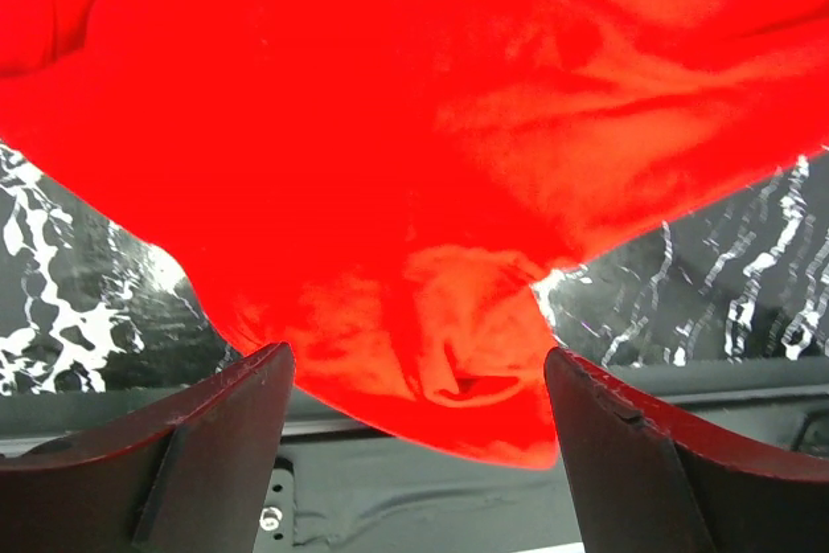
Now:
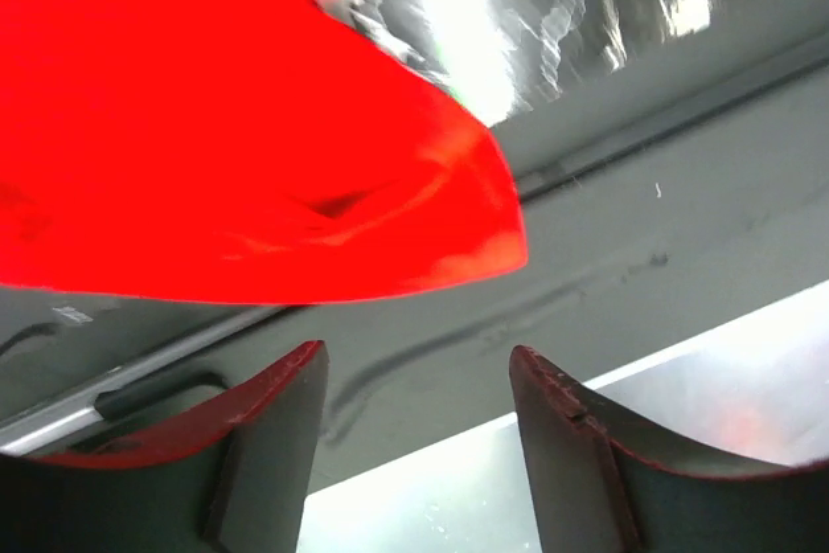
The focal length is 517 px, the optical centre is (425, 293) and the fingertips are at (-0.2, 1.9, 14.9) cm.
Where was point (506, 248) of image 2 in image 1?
[539, 451]
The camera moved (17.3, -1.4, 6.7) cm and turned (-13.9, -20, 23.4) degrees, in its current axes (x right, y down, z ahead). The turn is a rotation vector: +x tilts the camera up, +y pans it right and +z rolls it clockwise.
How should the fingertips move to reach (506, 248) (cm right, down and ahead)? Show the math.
Match in image 1: (539, 451)
Lens distortion: small
With the camera's turn undone = (539, 451) rotated by (13.9, 20, -23.4) degrees = (779, 233)
Disparity in x = 779 − 506 = 273 px
Pixels from centre = 779 − 425 = 354 px
Depth = (focal length × move right − pixels from centre × move ahead) / disparity = (517 × 17.3 − 354 × 6.7) / 273 = (8944.1 − 2371.8) / 273 = 6572.3 / 273 = 24.1 cm
Right of the camera = (x − centre x) × depth / focal length = (506 − 425) × 24.1 / 517 = 3.8 cm
Down from the camera = (y − centre y) × depth / focal length = (248 − 293) × 24.1 / 517 = -2.1 cm
Offset = (right, down, depth) − fingertips = (3.8, -2.1, 24.1) − (-0.2, 1.9, 14.9) = (4.0, -4.0, 9.2) cm
Is that point where the fingertips would close? no
